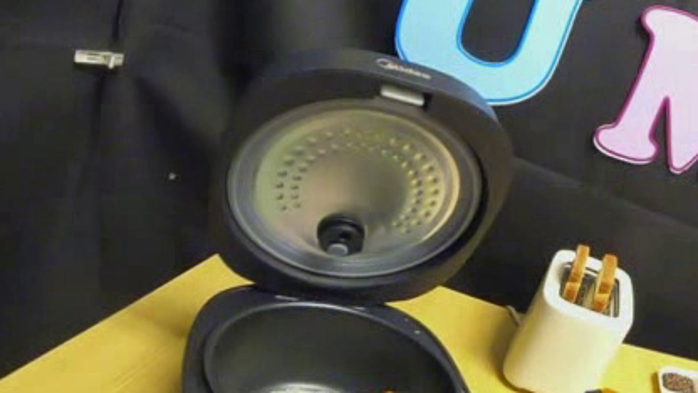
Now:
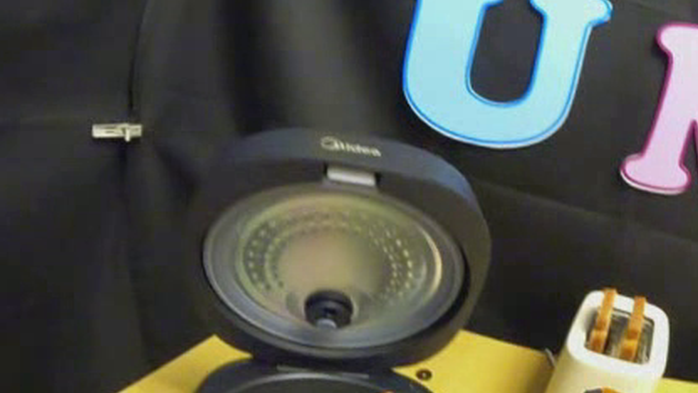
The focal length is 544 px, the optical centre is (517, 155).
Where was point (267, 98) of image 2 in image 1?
[256, 37]
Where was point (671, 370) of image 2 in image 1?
[633, 332]
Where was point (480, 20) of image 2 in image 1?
out of view
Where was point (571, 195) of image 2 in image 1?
[543, 156]
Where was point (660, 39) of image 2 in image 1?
[644, 19]
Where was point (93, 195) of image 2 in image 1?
[67, 123]
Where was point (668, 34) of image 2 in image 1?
[652, 15]
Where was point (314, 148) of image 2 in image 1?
[370, 66]
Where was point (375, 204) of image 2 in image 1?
[416, 126]
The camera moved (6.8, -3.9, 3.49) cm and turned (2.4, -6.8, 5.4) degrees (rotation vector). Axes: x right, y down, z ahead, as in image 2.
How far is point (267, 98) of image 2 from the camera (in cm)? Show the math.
Match in image 1: (256, 37)
Lens distortion: too large to triangulate
Estimated depth ≈ 89.3 cm
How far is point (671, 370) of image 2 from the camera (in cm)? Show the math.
Match in image 1: (633, 332)
Lens distortion: too large to triangulate
Estimated depth ≈ 90.0 cm
